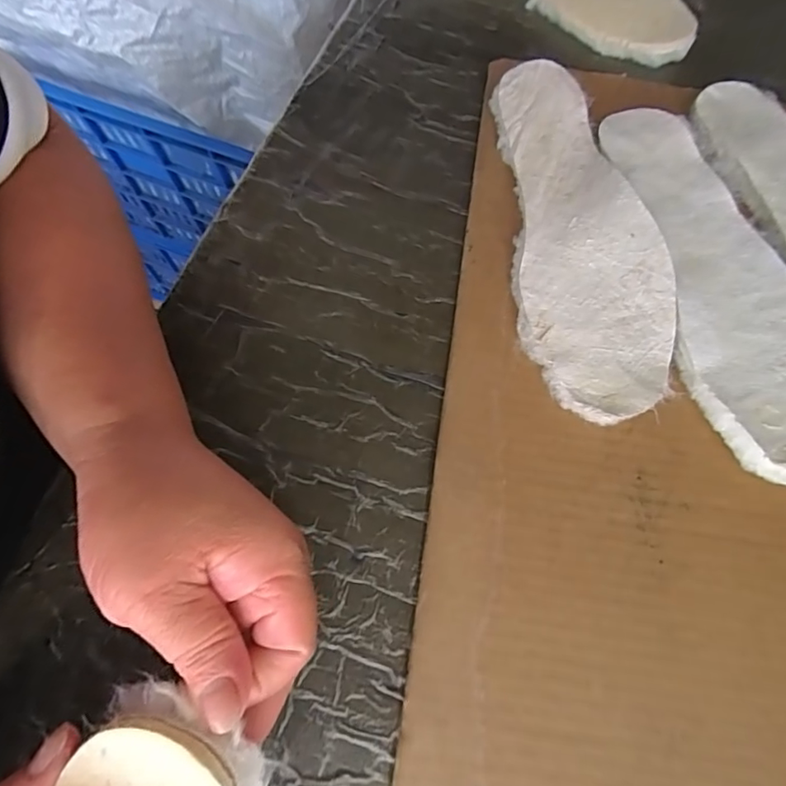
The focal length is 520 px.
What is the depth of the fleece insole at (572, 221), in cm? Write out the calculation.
Edges: (552, 61), (604, 426)
Physical span ~ 25.1 cm
Apparent span = sqrt((604 - 552)**2 + (426 - 61)**2) = 369 px
Depth = focal length * physical span / apparent span = 520 * 25.1 / 369 = 35.4 cm
